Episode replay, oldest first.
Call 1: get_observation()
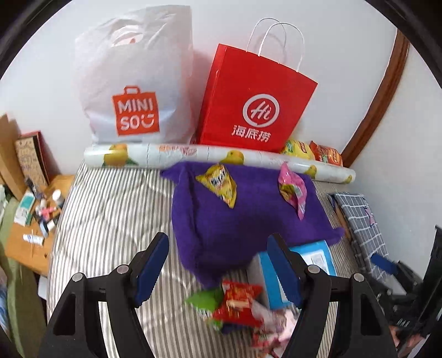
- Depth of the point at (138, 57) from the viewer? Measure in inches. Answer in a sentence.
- Along the camera's viewing axis, the point at (138, 57) is 7.0 inches out.
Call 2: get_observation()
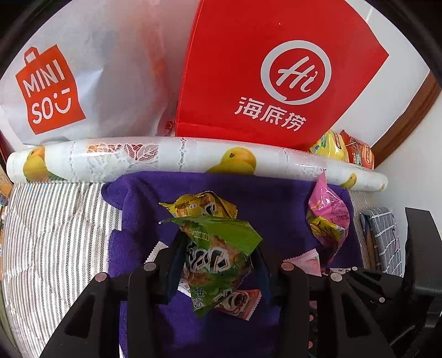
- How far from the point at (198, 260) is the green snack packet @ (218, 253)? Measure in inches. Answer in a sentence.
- The Euclidean distance from the green snack packet @ (218, 253) to the point at (198, 260) measures 0.6 inches.
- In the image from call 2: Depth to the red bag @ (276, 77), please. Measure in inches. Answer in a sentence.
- The camera is separated from the red bag @ (276, 77) by 5.4 inches.
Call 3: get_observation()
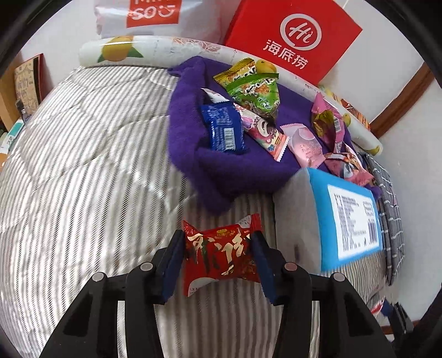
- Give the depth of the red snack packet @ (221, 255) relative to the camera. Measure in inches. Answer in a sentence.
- Along the camera's viewing axis, the red snack packet @ (221, 255) is 4.1 inches out.
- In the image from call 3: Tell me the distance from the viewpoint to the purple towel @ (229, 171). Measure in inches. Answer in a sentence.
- The camera's distance to the purple towel @ (229, 171) comes out to 5.0 inches.
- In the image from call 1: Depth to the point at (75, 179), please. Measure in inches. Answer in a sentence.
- Looking through the camera, the point at (75, 179) is about 10.9 inches away.
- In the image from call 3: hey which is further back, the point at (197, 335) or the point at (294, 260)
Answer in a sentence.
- Looking at the point at (197, 335) and the point at (294, 260), the one further back is the point at (294, 260).
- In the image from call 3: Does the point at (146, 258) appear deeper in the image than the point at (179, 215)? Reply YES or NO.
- NO.
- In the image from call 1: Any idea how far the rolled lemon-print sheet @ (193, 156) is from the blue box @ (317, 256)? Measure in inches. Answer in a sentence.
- The direct distance between the rolled lemon-print sheet @ (193, 156) and the blue box @ (317, 256) works out to 11.9 inches.
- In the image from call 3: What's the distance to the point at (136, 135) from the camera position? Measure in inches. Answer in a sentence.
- Measured from the camera, the point at (136, 135) is 6.1 inches away.
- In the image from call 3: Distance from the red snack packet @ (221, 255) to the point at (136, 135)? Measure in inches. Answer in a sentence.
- The distance separating the point at (136, 135) and the red snack packet @ (221, 255) is roughly 5.6 inches.
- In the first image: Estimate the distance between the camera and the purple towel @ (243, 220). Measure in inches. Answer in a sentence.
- The depth of the purple towel @ (243, 220) is 12.8 inches.
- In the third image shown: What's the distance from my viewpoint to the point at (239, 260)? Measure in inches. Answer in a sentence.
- The range from the camera to the point at (239, 260) is 4.1 inches.
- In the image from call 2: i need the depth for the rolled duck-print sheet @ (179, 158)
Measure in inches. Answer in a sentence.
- The rolled duck-print sheet @ (179, 158) sits 6.3 inches from the camera.
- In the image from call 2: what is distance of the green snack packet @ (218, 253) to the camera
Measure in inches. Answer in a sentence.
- The green snack packet @ (218, 253) lies at roughly 3.8 inches from the camera.
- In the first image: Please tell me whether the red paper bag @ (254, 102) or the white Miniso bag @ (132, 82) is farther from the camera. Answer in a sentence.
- Of the red paper bag @ (254, 102) and the white Miniso bag @ (132, 82), the one sitting further away is the red paper bag.
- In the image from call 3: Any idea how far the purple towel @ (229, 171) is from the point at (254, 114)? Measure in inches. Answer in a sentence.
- The Euclidean distance from the purple towel @ (229, 171) to the point at (254, 114) measures 4.0 inches.
